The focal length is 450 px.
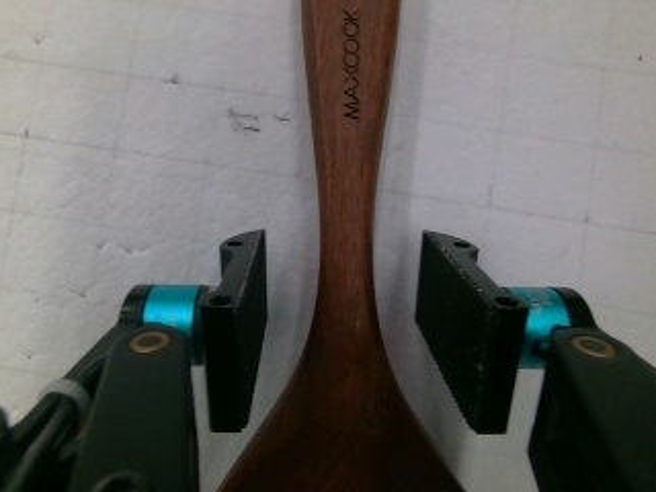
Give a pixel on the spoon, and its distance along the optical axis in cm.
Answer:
[349, 206], 9.7 cm

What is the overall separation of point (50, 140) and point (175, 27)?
0.043 metres

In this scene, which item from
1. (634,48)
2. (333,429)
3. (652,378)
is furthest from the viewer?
(634,48)

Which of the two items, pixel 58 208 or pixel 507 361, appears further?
pixel 58 208

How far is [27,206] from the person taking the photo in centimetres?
10.8

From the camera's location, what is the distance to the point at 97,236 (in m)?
0.108

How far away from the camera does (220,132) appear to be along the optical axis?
0.111 meters

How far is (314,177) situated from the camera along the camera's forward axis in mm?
112

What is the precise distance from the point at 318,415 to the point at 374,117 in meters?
0.066

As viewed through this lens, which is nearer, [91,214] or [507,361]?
[507,361]

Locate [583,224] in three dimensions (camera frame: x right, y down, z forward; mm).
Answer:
(63, -5, 114)

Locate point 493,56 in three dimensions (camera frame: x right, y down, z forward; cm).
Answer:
(4.2, -4.8, 11.5)

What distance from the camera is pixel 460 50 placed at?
11.5cm

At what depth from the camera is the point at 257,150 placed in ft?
0.365

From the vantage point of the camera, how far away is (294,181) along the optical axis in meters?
0.111

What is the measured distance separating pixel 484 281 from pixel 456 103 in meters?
0.057

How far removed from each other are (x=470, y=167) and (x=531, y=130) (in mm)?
18

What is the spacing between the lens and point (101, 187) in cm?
10.9
